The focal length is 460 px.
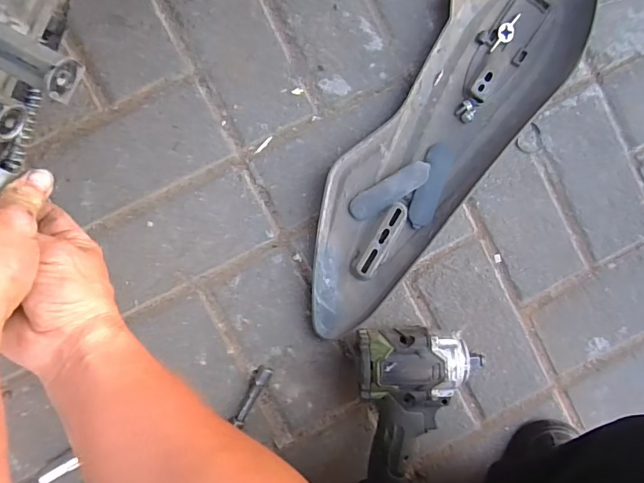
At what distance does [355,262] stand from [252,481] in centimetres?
27.0

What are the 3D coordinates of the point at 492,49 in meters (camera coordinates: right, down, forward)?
(0.185, -0.208, 0.486)

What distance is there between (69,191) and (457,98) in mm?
420

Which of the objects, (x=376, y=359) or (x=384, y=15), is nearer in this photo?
(x=376, y=359)

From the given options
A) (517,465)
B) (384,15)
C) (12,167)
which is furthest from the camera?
(384,15)

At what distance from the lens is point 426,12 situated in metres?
0.493

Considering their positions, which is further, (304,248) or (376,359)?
(304,248)

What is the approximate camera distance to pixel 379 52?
1.607 feet

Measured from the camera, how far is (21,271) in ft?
0.932

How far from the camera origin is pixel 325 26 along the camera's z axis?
1.596 ft

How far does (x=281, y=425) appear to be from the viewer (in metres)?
0.506

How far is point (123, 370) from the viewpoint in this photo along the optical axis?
29.8 centimetres

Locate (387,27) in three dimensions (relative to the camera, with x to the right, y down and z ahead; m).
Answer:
(0.071, -0.233, 0.494)

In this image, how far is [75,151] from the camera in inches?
19.12

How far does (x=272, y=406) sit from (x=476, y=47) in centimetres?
44.9

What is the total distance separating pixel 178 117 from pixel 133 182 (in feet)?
0.266

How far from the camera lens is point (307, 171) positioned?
49.3 cm

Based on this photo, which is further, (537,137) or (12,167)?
(537,137)

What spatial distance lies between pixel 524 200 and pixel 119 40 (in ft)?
1.509

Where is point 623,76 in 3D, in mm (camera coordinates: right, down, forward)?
(342, -187, 498)

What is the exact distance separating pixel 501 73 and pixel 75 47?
0.444m

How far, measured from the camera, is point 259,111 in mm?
489

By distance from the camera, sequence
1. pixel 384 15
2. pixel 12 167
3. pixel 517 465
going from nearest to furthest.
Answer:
pixel 12 167
pixel 517 465
pixel 384 15
